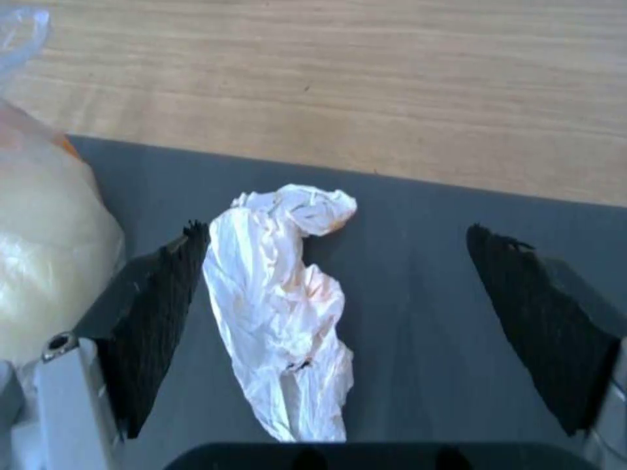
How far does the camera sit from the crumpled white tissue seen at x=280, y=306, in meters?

0.139 m

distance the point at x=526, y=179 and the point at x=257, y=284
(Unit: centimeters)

16.7 cm

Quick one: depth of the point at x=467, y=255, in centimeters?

16.7 cm

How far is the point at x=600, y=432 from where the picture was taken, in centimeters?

7.3 cm

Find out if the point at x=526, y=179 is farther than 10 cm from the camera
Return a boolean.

true

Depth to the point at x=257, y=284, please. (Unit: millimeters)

142 mm

